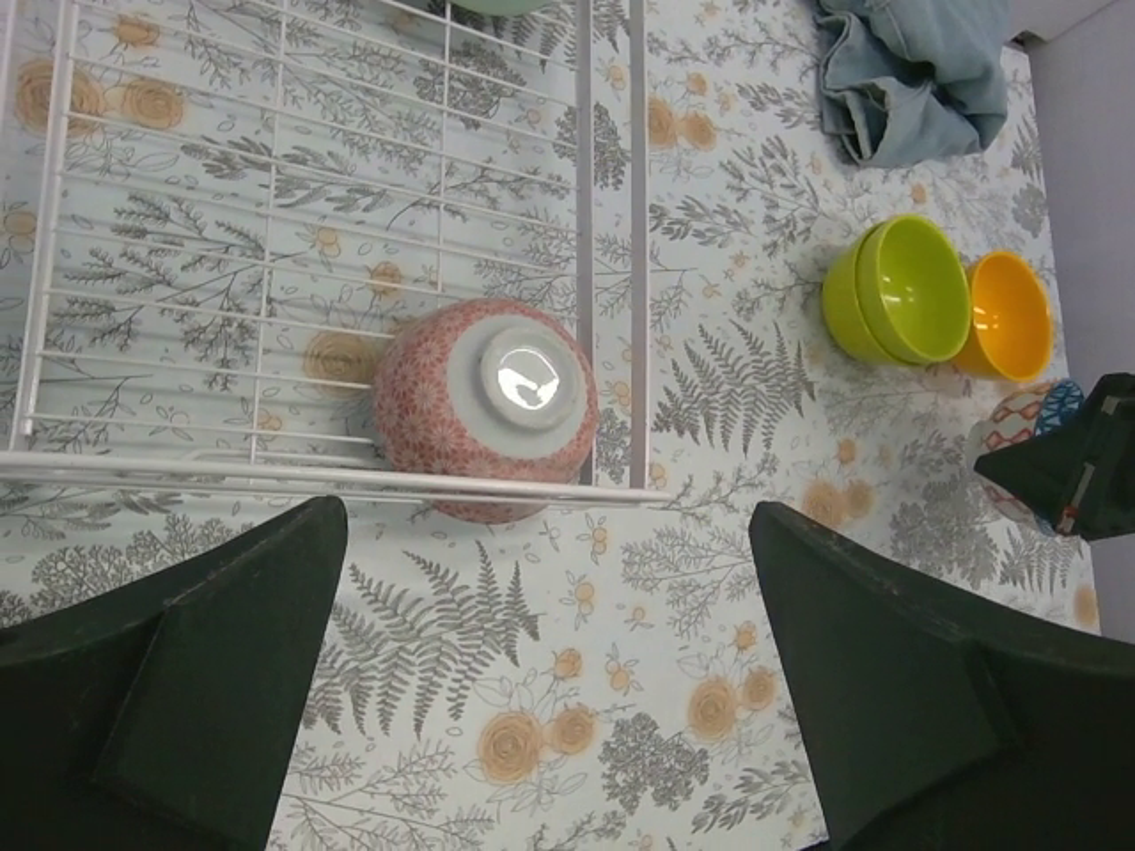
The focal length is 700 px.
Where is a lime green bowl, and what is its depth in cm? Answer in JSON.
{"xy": [845, 320], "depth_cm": 51.4}
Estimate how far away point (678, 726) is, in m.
0.450
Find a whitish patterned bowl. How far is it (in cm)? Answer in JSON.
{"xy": [483, 385], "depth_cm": 29.9}
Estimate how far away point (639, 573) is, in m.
0.449
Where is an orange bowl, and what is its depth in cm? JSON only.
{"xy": [1011, 328], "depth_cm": 60.0}
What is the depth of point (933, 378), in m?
0.606
